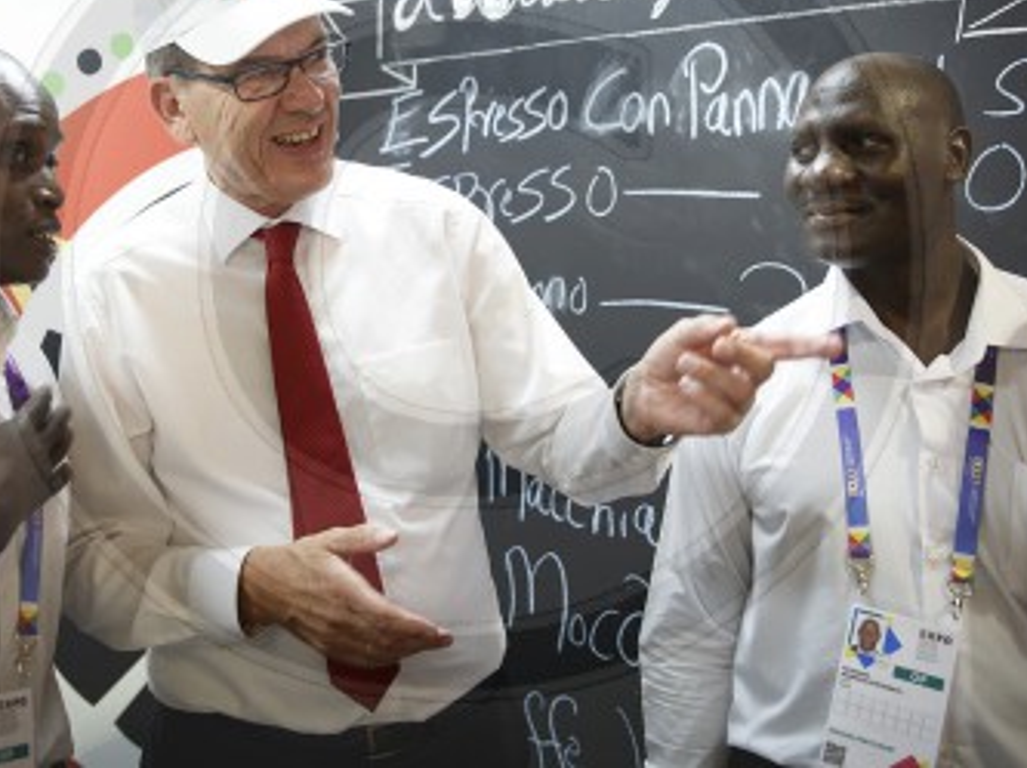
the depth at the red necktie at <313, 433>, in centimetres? approx. 147.5 centimetres
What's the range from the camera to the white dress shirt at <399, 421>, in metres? approx. 1.496 metres
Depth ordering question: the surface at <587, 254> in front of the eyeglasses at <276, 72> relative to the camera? no
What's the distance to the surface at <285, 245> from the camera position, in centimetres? approx. 154.6 centimetres
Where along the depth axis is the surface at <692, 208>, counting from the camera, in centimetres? approx. 196.5 centimetres
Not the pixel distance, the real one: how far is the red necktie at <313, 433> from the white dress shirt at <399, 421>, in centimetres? approx. 8.8 centimetres
